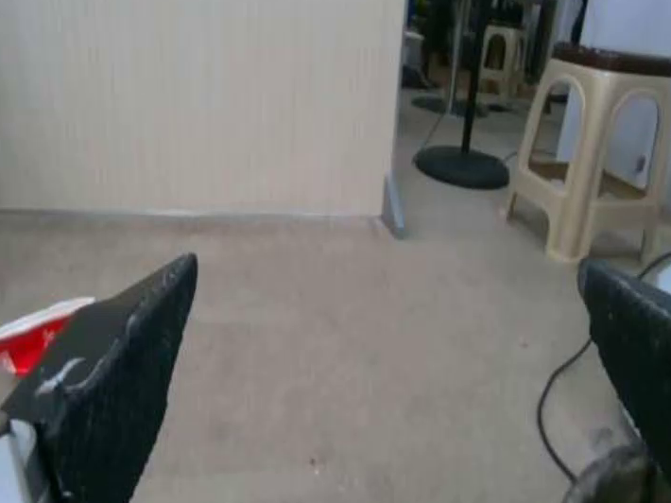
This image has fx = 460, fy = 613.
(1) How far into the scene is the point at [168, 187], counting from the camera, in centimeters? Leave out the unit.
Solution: 130.5
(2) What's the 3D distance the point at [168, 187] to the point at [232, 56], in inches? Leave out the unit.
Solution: 12.8
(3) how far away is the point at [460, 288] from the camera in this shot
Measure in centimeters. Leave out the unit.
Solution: 115.2
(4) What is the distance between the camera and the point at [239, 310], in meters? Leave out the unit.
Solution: 0.974
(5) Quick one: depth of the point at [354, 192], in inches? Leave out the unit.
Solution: 56.1
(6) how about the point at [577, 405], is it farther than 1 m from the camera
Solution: No.
